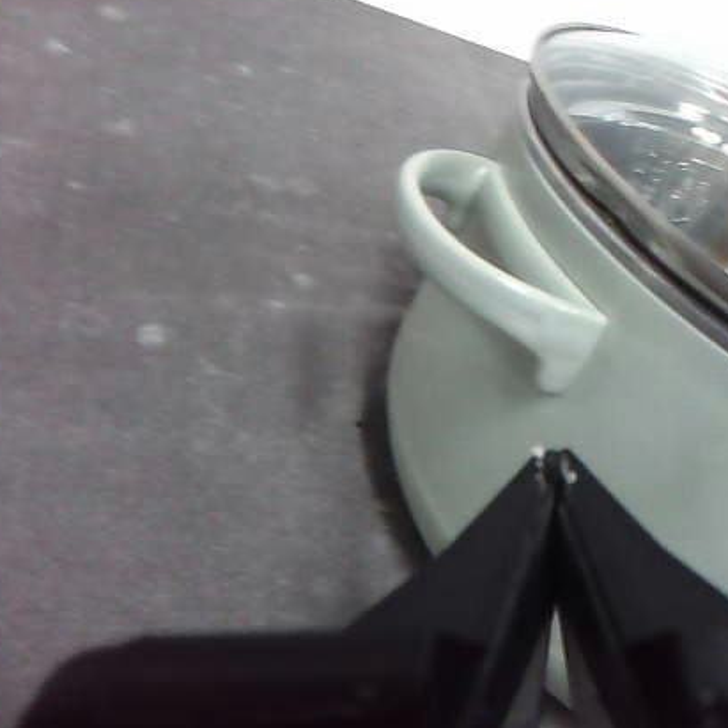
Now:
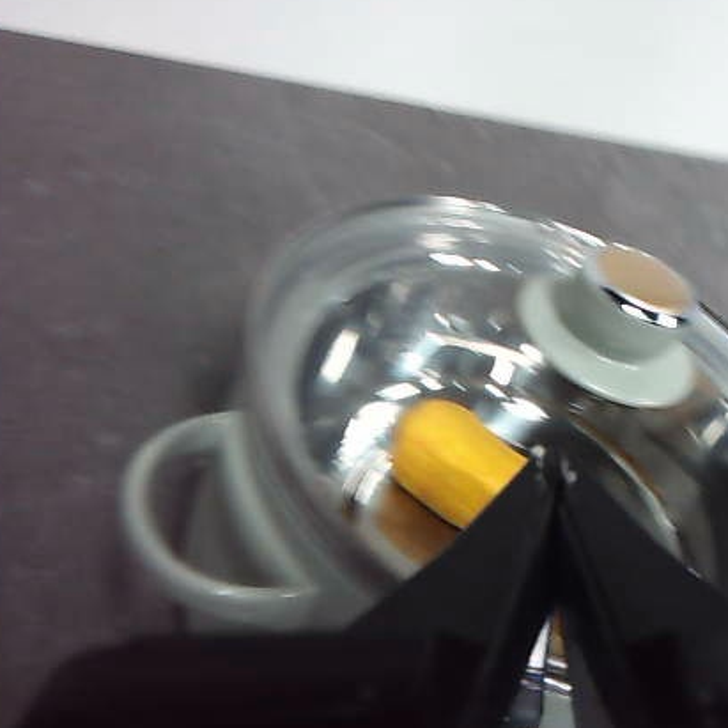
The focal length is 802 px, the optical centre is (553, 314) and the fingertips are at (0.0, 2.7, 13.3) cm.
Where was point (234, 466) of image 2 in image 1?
[503, 199]
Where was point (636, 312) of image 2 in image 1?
out of view
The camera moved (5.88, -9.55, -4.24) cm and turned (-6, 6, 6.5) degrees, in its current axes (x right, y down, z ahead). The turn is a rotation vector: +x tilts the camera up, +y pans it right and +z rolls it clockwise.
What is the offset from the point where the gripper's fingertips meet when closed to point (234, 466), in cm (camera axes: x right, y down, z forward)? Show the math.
Same point in image 1: (503, 199)
Lens distortion: small
With the camera's turn undone = (503, 199) rotated by (6, -6, -6.5) degrees = (398, 121)
Parallax in y = 121 − 466 = -345 px
Pixels from centre = 121 − 314 = -193 px
Depth = (focal length × move down − pixels from centre × move ahead) ÷ parallax = (802 × (-9.55) − (-193) × (-4.24)) ÷ (-345) = (-7659.1 − 818.32) ÷ (-345) = -8477.42 ÷ (-345) = 24.6 cm
Right of the camera = (x − centre x) × depth ÷ focal length = (234 − 553) × 24.6 ÷ 802 = -9.8 cm
Down from the camera = (y − centre y) × depth ÷ focal length = (466 − 314) × 24.6 ÷ 802 = 4.7 cm
Offset = (right, down, depth) − fingertips = (-9.8, 4.7, 24.6) − (0.0, 2.7, 13.3) = (-9.8, 2.0, 11.3) cm
Is that point where the fingertips would close? no
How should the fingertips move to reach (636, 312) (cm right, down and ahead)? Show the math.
Same point in image 1: out of view, so can't triangulate
Estimated depth ≈ 26.6 cm
Right of the camera = (x − centre x) × depth ÷ focal length = (636 − 553) × 26.6 ÷ 802 = 2.8 cm
Down from the camera = (y − centre y) × depth ÷ focal length = (312 − 314) × 26.6 ÷ 802 = -0.1 cm
Offset = (right, down, depth) − fingertips = (2.8, -0.1, 26.6) − (0.0, 2.7, 13.3) = (2.8, -2.8, 13.3) cm
Is that point where the fingertips would close? no
